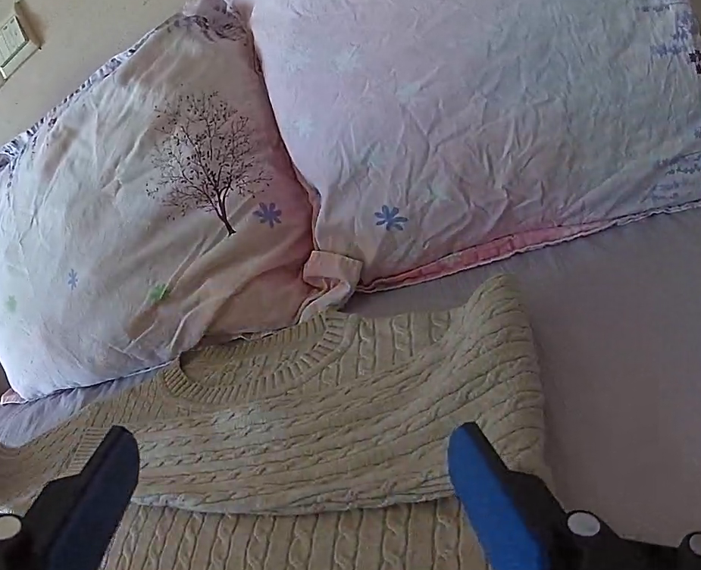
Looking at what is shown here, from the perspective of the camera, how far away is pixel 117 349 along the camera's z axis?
18.33 inches

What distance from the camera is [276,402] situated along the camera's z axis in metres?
0.352

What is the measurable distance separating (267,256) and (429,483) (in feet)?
0.891

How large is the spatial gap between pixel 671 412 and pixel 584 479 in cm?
6.4

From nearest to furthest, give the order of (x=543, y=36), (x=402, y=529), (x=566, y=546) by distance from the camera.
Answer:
(x=566, y=546) → (x=402, y=529) → (x=543, y=36)

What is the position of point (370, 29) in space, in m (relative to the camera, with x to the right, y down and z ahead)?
(0.021, -0.200, 0.326)

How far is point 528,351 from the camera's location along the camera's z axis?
281 mm

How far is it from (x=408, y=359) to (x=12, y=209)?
0.496 meters

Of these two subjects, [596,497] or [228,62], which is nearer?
[596,497]

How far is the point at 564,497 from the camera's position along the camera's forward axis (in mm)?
200

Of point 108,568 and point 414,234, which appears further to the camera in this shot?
point 414,234

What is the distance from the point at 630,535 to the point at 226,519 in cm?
24.0

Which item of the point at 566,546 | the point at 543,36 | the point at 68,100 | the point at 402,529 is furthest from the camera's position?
the point at 68,100

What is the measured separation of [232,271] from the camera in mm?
432

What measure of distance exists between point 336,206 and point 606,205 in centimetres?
23.3

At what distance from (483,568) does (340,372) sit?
0.195m

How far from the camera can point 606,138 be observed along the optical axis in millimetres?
310

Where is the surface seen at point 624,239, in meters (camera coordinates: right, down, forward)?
(0.232, -0.041, 0.343)

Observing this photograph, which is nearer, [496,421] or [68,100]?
[496,421]

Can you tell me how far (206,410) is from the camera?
1.243 feet

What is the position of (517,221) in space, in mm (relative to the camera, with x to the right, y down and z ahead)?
(141, -54, 371)

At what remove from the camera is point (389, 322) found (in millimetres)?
371

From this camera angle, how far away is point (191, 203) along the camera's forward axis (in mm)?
426
